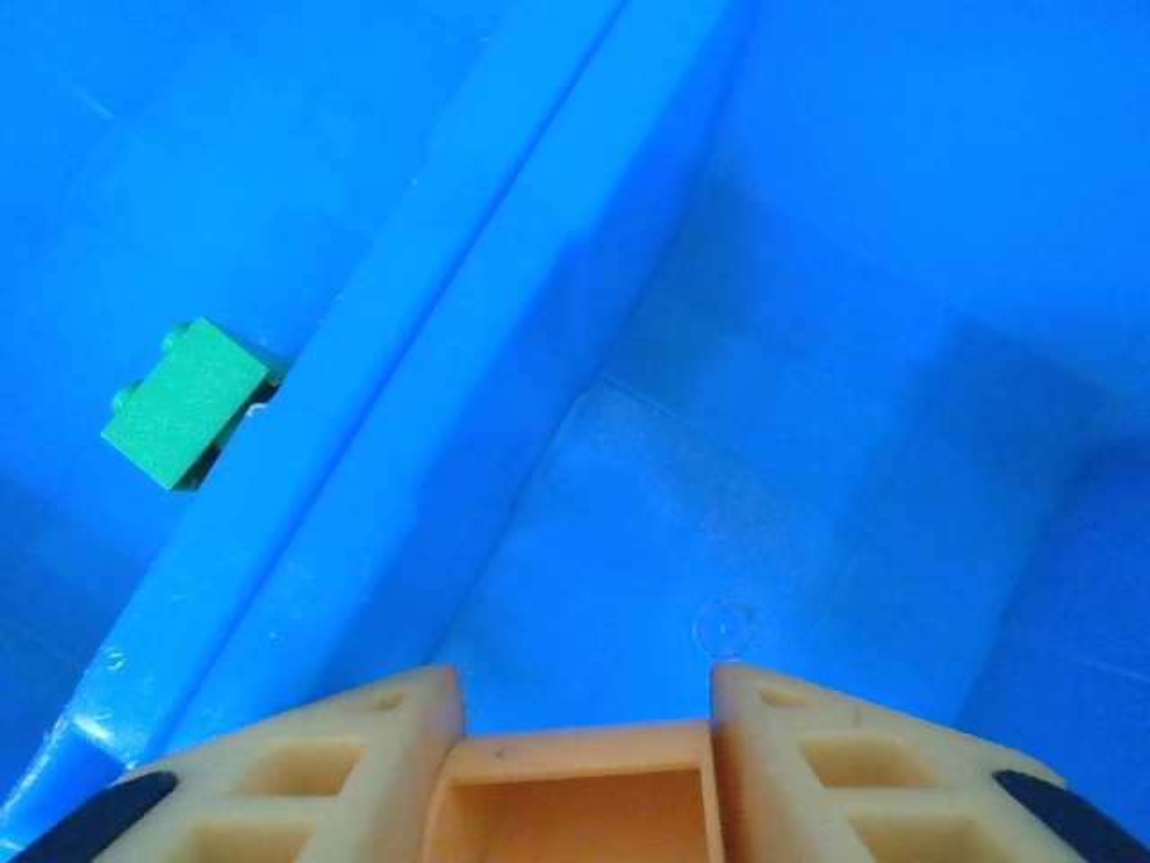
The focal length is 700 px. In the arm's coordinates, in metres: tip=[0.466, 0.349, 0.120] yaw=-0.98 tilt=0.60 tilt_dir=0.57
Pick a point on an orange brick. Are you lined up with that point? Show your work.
Orange brick: pixel (575, 811)
Spot straight below the gripper: (585, 698)
Gap right in the picture: about -0.001 m
Gap up in the picture: about -0.012 m
Picture right, in the arm's axes = (cos(yaw), sin(yaw)) = (cos(-0.98), sin(-0.98)) = (0.557, -0.830)
Picture up, in the arm's axes = (-sin(yaw), cos(yaw)) = (0.830, 0.557)
Move = gap right * picture right + gap up * picture up = -0.001 * (0.557, -0.830) + (-0.012) * (0.830, 0.557) = (-0.011, -0.006) m
Target = tip + move = (0.466, 0.349) + (-0.011, -0.006) = (0.455, 0.343) m
Length of the move = sqrt((-0.011)^2 + (-0.006)^2) = 0.013 m
Lined up (within 0.02 m)? 0.013 < 0.02, so yes
